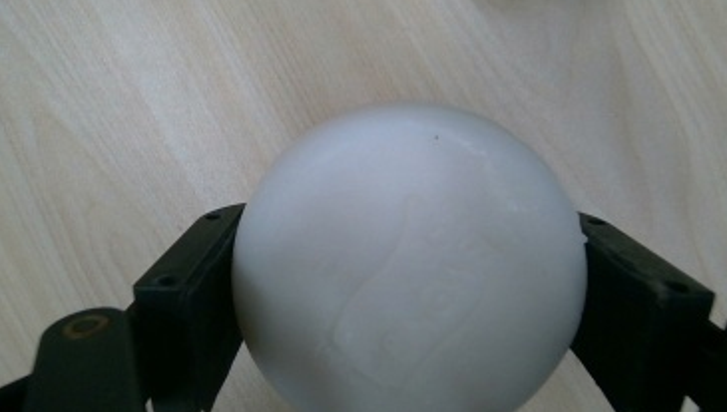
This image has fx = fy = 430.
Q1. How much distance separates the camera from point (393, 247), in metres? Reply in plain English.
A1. Seen from the camera, point (393, 247) lies at a depth of 0.068 m.

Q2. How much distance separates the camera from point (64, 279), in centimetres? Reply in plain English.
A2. Relative to the camera, point (64, 279) sits at a depth of 15.7 cm.

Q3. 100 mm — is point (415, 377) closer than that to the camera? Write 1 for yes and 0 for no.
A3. 1

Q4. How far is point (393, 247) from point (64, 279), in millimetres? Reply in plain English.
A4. distance from point (393, 247) to point (64, 279) is roughly 147 mm

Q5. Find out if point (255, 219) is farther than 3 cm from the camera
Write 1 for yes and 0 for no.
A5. 1

